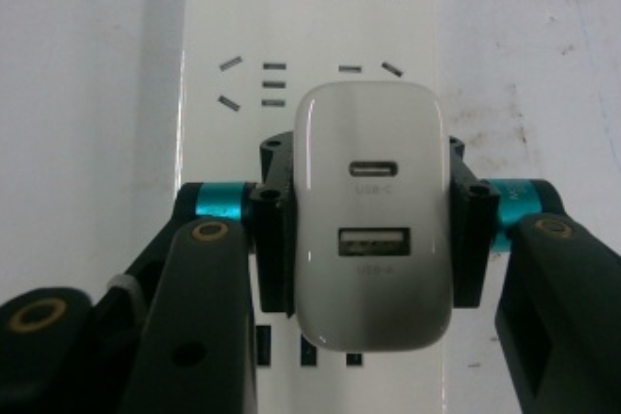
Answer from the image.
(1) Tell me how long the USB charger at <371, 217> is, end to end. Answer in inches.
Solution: Somewhere around 2.3 inches.
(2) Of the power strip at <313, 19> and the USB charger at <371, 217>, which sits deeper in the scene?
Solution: My answer is the power strip.
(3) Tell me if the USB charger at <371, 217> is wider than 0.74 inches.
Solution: yes
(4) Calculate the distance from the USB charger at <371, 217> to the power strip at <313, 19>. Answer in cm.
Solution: The distance is about 8.1 centimetres.
